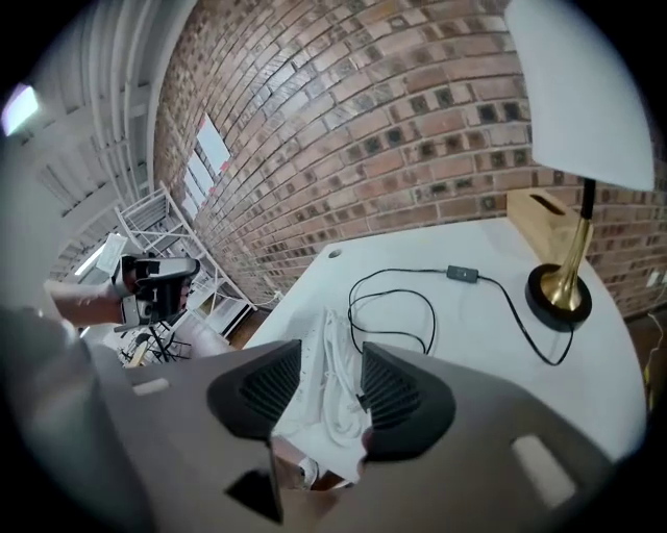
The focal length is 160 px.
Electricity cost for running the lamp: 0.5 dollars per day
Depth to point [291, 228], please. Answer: 746 mm
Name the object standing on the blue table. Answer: The table is white, not blue; a lamp stands on it
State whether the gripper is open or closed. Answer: Open, with a gap between fingers
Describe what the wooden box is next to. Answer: It is next to the lamp, by the brick wall
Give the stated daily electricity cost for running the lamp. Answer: The stated cost is 0.5 dollars per day.
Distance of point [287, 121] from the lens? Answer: 416 mm
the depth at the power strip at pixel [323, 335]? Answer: 275 mm
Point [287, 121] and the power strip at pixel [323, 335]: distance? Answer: 655 mm
